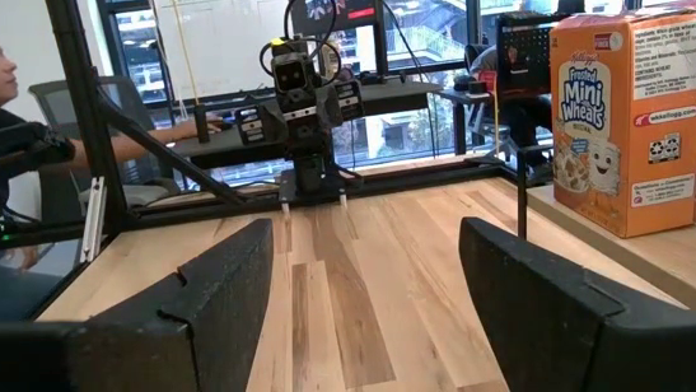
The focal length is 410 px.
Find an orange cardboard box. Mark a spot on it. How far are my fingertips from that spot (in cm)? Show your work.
Where the fingertips would meet: pixel (372, 233), depth: about 10.9 cm
Orange cardboard box: pixel (627, 60), depth: about 20.8 cm
Forward = object depth - fingertip depth = 20.8 - 10.9 = 9.9 cm
Right of the fingertips: about 14.0 cm
Down from the fingertips: about -7.1 cm
Total distance = sqrt(forward^2 + right^2 + down^2) = sqrt(9.9^2 + 14.0^2 + (-7.1)^2) = 18.6 cm
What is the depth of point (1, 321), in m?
0.53
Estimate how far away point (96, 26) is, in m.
3.27
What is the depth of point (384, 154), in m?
3.27
